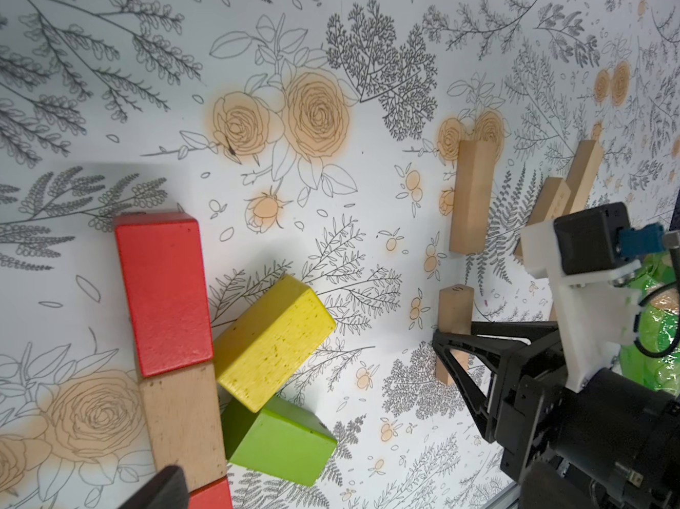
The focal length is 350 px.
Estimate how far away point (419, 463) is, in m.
0.313
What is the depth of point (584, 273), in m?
0.188
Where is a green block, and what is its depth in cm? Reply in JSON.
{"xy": [277, 441], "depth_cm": 18.2}
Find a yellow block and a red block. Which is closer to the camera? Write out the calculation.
Yellow block: pixel (264, 347), depth ≈ 16.5 cm
Red block: pixel (161, 259), depth ≈ 13.2 cm
Depths: 13.2 < 16.5
Answer: red block
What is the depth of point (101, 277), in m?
0.147
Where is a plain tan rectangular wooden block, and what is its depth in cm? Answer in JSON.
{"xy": [476, 153], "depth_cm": 23.8}
